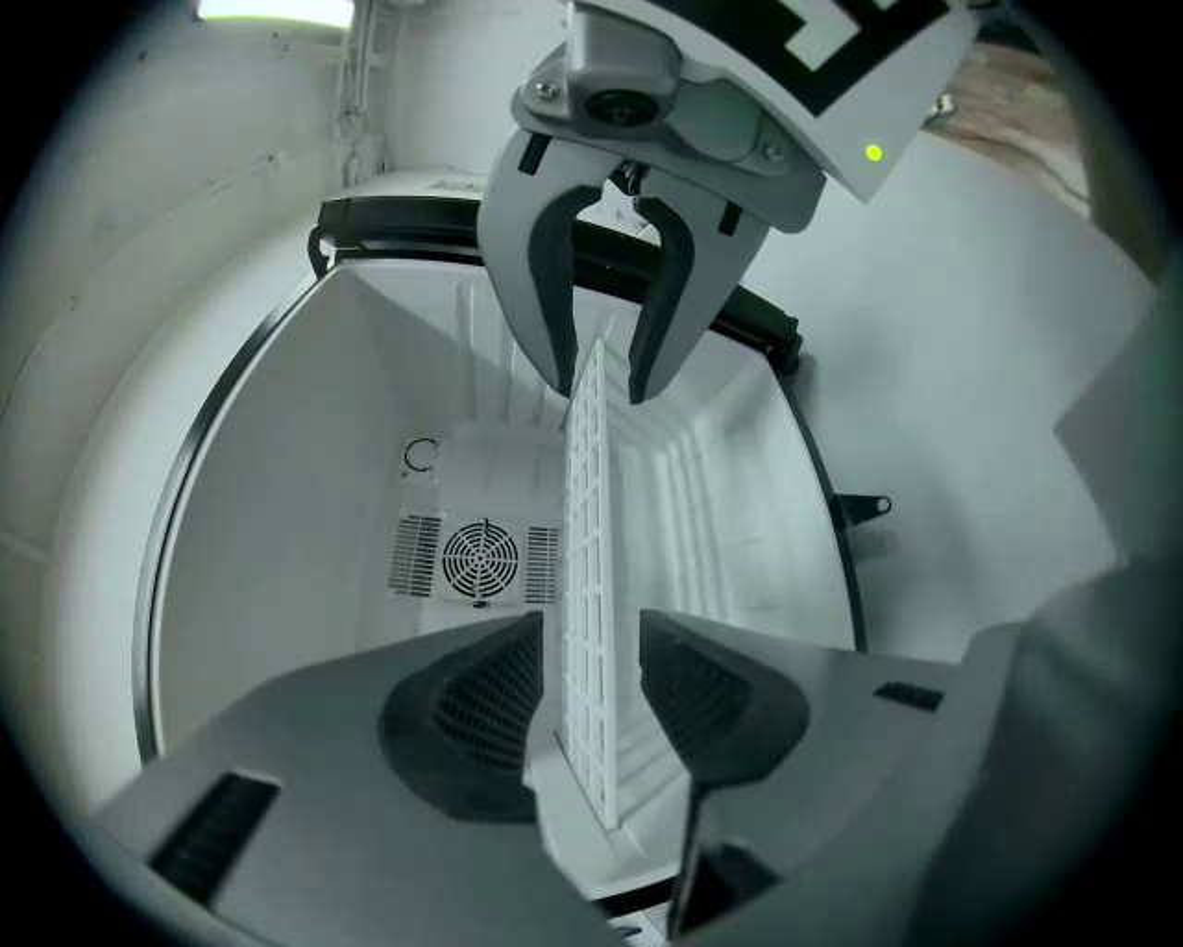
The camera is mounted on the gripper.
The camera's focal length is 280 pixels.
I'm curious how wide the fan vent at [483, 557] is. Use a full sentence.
The width of the fan vent at [483, 557] is 90 millimeters.
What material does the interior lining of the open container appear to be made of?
The interior lining appears to be made of smooth, pale moulded plastic.
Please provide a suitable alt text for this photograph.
Two robotic grippers are positioned at opposite ends of a white grid panel standing upright within an open, pale container.
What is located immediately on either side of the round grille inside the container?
Slotted vent panels
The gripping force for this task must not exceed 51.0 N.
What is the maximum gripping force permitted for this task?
51.0 N
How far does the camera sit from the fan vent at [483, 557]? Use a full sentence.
The distance from the camera to the fan vent at [483, 557] is 307 millimeters.
